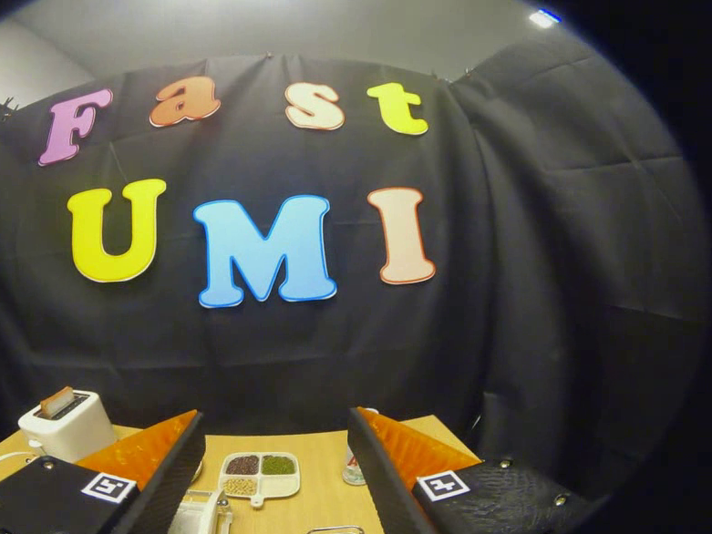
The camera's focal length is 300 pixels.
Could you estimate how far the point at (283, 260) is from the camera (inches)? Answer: 28.1
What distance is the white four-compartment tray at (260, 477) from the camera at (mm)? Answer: 405
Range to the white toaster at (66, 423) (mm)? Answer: 262
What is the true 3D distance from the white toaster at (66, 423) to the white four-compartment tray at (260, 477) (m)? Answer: 0.396
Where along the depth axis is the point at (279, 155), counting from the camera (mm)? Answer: 730
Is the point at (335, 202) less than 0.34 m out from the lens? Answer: no
